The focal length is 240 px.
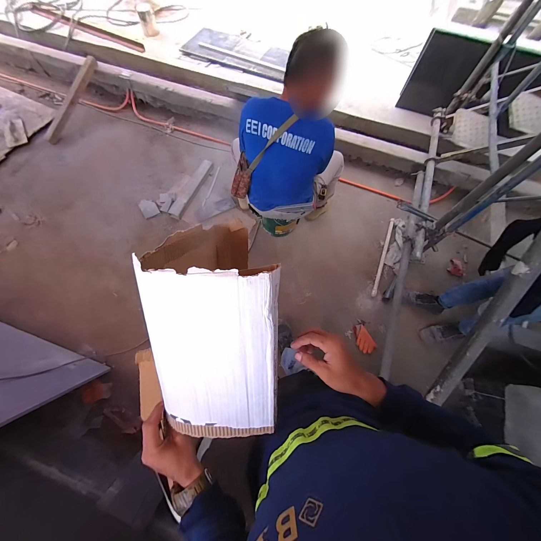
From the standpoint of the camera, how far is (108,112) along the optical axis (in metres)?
2.15

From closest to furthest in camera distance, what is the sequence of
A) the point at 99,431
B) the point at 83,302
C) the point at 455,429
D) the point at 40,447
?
the point at 455,429 → the point at 40,447 → the point at 99,431 → the point at 83,302

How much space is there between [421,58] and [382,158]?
0.62 metres

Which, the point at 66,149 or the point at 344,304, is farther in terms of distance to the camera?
the point at 66,149

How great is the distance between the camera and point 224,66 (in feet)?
6.98

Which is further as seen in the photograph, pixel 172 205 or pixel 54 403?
pixel 172 205

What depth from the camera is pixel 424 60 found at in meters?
1.59

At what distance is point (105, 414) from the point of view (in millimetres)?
1247

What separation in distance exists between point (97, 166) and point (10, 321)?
126.4cm

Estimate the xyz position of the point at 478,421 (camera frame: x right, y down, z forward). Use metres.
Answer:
(1.005, 0.728, 1.139)

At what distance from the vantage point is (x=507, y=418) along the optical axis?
3.364ft

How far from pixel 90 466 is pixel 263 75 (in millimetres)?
2834

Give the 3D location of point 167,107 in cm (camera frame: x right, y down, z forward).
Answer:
(-94.6, -149.5, 215.6)

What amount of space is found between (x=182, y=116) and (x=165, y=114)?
16.6cm

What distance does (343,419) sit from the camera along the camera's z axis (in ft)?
1.24

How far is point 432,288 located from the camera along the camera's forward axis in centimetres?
159.5

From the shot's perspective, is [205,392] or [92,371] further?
[92,371]

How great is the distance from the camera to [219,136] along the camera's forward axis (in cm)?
209.0

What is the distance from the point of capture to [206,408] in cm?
38.4

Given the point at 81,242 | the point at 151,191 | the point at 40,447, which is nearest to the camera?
the point at 40,447

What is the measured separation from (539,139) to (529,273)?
0.62 metres

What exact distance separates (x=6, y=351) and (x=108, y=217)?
3.197ft

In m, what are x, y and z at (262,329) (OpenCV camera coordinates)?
(-0.012, 0.085, 0.342)
